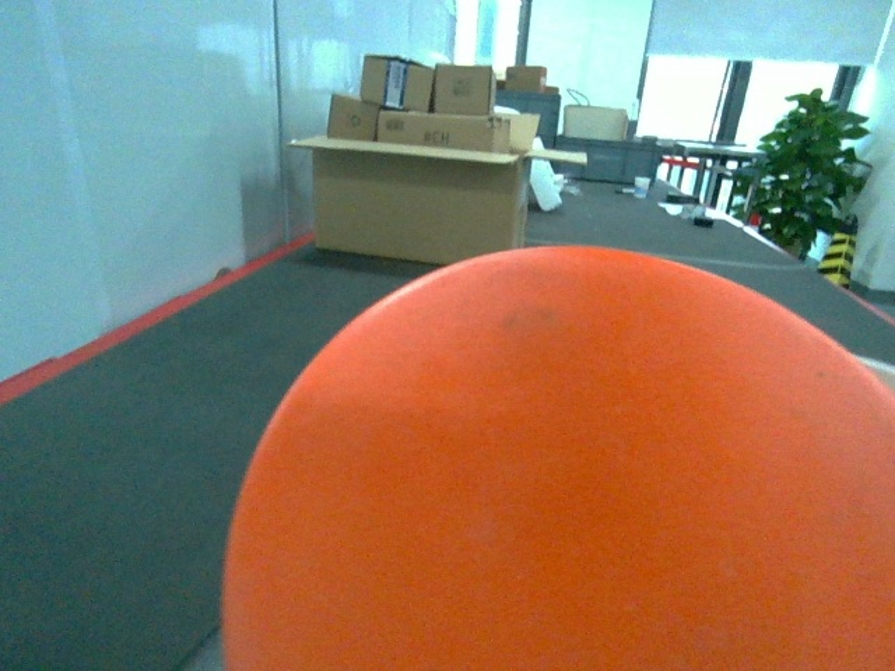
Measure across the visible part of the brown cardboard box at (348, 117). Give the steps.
Actual size ≈ 11.5 cm
Opposite edges: (328, 114), (377, 122)
Apparent size = √((377 - 328)² + (122 - 114)²) = 50 px
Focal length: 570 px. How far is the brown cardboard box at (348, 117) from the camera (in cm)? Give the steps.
Depth = focal length × actual size / apparent size = 570 × 11.5 / 50 = 131.1 cm
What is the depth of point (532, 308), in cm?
8.9
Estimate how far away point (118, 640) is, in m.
0.377
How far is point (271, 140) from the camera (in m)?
1.265
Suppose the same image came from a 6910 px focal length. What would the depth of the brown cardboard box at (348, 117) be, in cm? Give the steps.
Depth = focal length × actual size / apparent size = 6910 × 11.5 / 50 = 1589.3 cm
